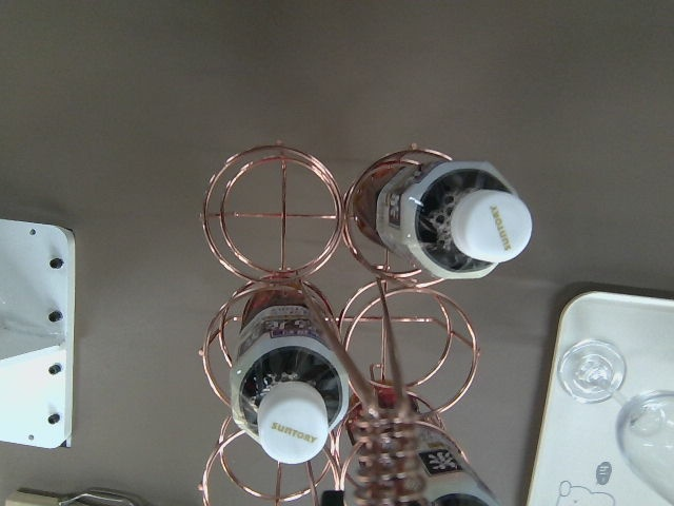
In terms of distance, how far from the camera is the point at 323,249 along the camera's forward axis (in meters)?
0.53

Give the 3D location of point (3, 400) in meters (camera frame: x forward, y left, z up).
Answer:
(0.563, 0.386, -0.167)

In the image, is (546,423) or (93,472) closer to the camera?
(546,423)

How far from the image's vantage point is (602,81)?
1.563 feet

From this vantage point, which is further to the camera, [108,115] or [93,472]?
[93,472]

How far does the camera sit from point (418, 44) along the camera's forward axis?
0.48 m

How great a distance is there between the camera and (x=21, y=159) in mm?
534

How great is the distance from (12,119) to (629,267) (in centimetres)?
67.2

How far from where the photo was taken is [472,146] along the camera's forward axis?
1.627 ft

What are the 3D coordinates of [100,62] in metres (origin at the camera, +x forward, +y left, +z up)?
(0.510, 0.247, 0.201)

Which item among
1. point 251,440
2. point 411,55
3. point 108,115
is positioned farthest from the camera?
point 251,440

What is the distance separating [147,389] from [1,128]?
0.33 meters

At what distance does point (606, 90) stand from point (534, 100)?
0.225 ft

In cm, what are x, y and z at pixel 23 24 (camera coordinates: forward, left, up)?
(50.9, 32.9, 24.2)

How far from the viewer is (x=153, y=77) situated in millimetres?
508

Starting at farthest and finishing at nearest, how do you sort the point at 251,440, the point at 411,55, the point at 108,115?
the point at 251,440
the point at 108,115
the point at 411,55

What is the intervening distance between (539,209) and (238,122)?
0.32 metres

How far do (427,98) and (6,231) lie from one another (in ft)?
1.55

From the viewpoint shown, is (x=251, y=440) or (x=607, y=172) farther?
(x=251, y=440)

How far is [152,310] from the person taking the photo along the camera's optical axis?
55.3 cm

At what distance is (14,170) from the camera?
1.759ft

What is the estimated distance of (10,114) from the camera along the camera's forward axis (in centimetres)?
52.6

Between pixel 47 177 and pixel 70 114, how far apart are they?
0.07m
